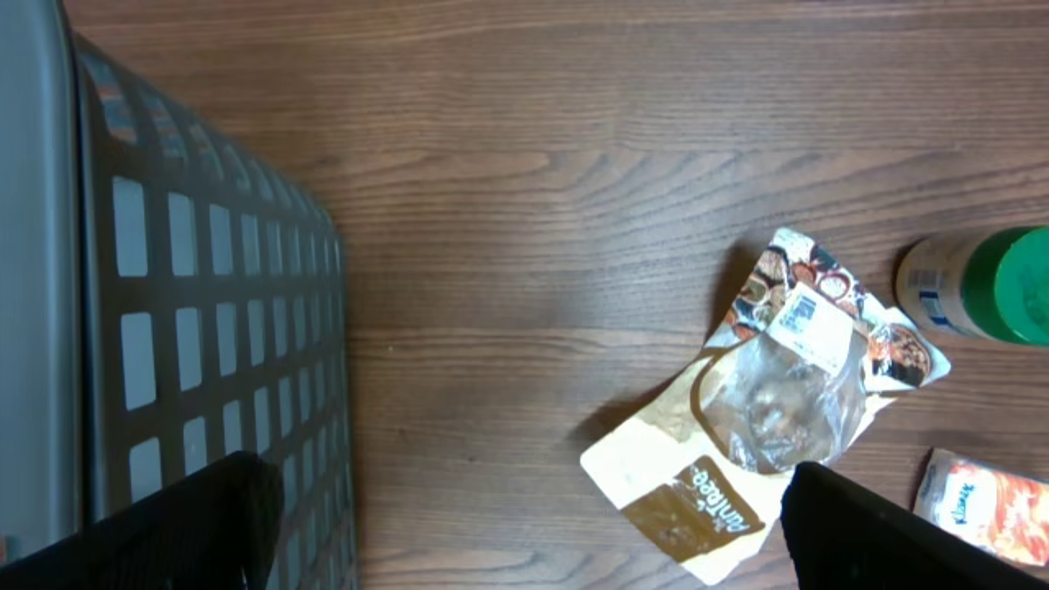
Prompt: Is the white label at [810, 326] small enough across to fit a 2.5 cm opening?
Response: No

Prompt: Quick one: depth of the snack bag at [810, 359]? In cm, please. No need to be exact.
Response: Roughly 32 cm.

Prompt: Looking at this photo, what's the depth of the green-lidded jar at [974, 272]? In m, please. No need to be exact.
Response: Looks like 0.29 m.

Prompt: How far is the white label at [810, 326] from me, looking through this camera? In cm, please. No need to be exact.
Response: About 32 cm from the camera.

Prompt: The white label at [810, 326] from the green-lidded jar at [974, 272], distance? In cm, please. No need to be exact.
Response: Roughly 9 cm in a straight line.

